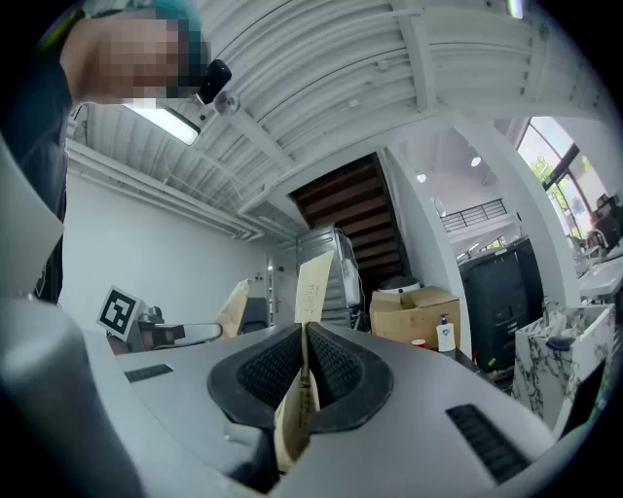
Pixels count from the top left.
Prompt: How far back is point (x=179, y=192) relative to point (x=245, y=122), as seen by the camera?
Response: roughly 0.4 m

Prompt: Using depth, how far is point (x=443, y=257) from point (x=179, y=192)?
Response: roughly 2.8 m

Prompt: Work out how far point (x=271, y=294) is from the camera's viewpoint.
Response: roughly 2.8 m

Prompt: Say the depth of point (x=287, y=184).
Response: roughly 1.7 m

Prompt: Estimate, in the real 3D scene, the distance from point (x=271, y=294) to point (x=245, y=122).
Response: roughly 2.7 m

